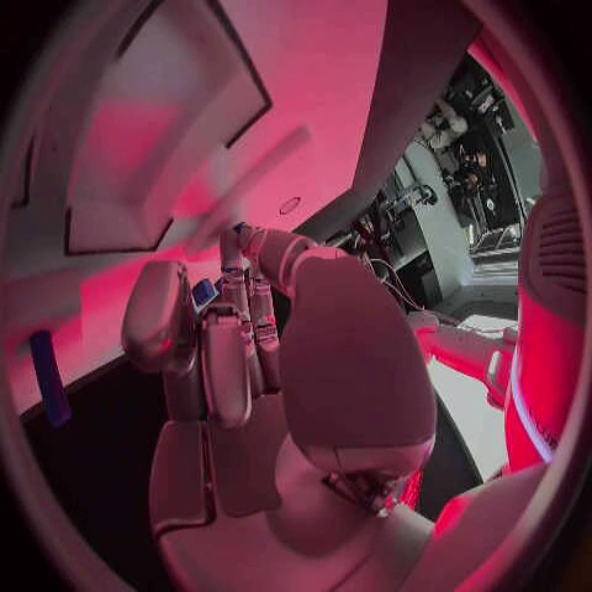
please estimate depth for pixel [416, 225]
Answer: approx. 113.9 centimeters
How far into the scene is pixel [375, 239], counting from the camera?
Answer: approx. 54.3 centimeters
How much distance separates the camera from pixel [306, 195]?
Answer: approx. 15.7 centimeters
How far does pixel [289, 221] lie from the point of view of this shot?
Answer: approx. 19.1 centimeters
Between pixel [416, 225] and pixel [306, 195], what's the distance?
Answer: approx. 149.9 centimeters
